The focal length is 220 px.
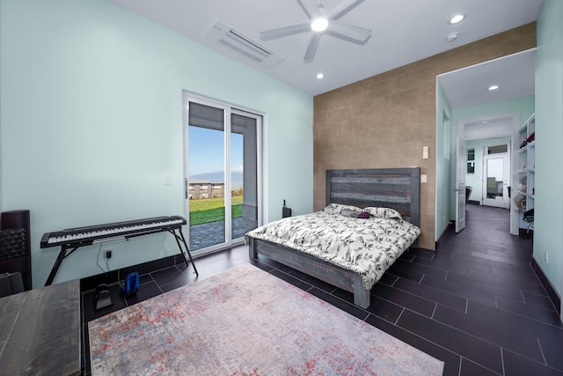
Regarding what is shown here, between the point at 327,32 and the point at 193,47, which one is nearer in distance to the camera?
the point at 327,32

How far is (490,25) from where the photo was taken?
9.04ft

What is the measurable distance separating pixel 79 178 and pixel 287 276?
2468 millimetres

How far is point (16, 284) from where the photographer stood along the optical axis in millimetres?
1339

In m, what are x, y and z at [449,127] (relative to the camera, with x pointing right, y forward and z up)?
(3.78, 4.96, 1.37)

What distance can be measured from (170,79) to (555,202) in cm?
437

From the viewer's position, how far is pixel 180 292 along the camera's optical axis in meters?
2.26

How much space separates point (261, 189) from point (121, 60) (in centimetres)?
266

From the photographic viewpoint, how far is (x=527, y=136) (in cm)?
378

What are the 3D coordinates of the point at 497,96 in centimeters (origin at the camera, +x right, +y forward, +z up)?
(435, 443, 184)

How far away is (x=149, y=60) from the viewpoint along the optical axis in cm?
271

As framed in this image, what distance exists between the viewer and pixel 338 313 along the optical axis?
6.28ft

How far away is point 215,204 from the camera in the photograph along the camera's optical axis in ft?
11.9

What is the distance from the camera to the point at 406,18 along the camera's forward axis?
2631 millimetres

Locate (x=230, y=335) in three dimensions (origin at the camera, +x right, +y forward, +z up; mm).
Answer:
(-387, 1654, -1112)

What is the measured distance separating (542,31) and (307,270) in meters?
3.80

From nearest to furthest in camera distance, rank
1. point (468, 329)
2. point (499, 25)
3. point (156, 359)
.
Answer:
point (156, 359) → point (468, 329) → point (499, 25)

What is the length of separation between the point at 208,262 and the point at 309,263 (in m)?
1.44

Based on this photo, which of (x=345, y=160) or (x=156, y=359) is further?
(x=345, y=160)

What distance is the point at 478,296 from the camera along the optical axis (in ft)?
7.04

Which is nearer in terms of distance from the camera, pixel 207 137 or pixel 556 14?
pixel 556 14

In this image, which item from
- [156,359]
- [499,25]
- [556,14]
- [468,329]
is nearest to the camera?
[156,359]

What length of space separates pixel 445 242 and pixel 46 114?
5640 mm
